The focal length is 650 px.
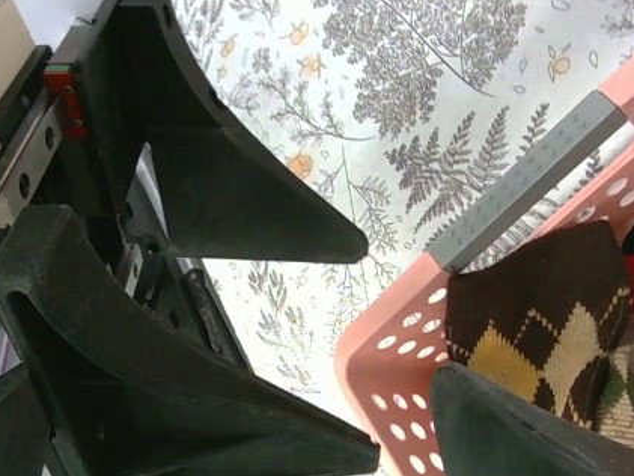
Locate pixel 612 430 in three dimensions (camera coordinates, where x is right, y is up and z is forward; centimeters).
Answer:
(9.9, -6.5, 22.4)

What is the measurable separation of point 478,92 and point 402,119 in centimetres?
4.5

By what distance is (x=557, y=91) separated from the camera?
33.0cm

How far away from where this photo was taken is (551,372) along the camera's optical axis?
0.270 metres

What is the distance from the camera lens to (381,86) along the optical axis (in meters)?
0.396

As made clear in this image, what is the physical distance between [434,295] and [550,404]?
6.4cm

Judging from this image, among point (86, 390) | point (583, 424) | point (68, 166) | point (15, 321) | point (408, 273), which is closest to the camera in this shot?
point (15, 321)

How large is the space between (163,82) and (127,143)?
2.3 cm

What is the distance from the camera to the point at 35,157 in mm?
156

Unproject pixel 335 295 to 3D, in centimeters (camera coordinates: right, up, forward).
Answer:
(1.0, -3.5, 38.4)

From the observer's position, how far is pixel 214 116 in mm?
217

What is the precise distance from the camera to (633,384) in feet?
0.708

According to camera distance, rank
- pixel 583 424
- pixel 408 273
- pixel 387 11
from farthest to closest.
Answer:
pixel 387 11 > pixel 408 273 > pixel 583 424

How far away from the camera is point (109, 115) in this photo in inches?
7.46

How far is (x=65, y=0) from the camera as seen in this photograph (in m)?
0.631

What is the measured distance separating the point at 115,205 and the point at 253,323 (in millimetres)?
231

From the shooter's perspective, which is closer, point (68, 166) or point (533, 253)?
point (68, 166)

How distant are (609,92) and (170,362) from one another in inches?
6.82

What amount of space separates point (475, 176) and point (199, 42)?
0.265 metres

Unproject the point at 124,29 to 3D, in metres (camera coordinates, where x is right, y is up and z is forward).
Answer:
(-0.059, 0.063, 0.199)

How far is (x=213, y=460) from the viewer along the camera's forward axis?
0.565 feet

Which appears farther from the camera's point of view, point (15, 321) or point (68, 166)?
point (68, 166)

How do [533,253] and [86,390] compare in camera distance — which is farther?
[533,253]
